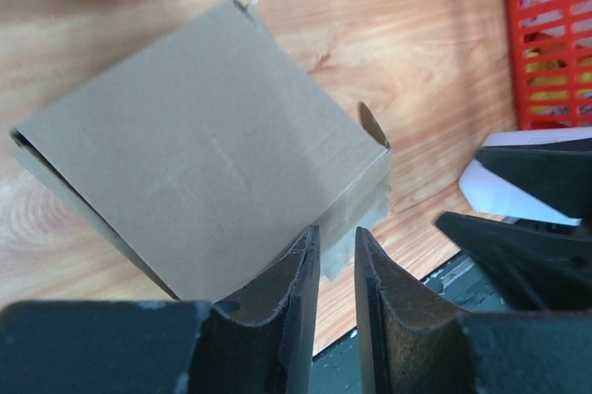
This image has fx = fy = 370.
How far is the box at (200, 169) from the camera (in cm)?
15.4
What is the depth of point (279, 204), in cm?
15.3
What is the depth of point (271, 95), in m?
0.164
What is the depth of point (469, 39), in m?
0.355
